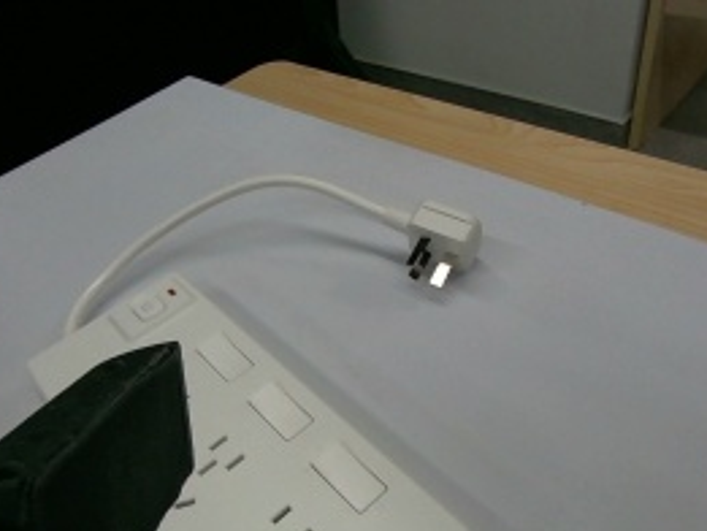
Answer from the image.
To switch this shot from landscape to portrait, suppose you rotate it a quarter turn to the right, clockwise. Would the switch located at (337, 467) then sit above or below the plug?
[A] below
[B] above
[B] above
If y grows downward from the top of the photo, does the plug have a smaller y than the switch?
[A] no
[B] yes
[B] yes
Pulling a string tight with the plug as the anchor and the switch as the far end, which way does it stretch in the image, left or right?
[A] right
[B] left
[B] left
